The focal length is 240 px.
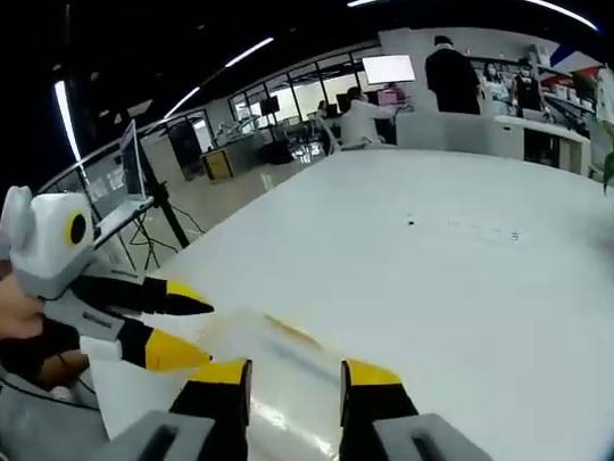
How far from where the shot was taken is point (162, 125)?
15.250 feet

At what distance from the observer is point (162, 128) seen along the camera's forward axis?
4.661 metres

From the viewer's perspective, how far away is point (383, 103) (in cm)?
234.1

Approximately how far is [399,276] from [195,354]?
271 mm

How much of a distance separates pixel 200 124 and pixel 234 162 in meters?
1.839

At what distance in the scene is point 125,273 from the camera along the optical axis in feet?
0.554

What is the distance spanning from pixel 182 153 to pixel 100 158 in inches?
82.68

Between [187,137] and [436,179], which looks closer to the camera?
[436,179]

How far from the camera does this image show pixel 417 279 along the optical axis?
11.65 inches

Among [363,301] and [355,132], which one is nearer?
[363,301]

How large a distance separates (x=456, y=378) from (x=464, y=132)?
2.932 feet

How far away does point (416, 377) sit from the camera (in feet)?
0.595

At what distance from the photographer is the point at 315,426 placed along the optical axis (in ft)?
0.533

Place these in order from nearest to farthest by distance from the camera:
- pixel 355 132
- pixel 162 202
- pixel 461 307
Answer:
pixel 461 307 < pixel 162 202 < pixel 355 132

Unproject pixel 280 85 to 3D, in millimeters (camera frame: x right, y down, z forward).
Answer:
(-539, -3197, 4568)

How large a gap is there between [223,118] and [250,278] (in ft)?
19.480

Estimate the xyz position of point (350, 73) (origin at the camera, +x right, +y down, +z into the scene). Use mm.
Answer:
(861, -2962, 3761)

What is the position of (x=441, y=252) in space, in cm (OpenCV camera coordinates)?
(21.0, 3.1, 32.9)

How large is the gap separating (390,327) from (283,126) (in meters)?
4.949

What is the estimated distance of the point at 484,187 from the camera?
0.479m

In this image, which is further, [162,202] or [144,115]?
[144,115]

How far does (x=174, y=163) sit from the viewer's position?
5057 mm

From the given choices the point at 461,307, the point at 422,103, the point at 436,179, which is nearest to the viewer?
the point at 461,307
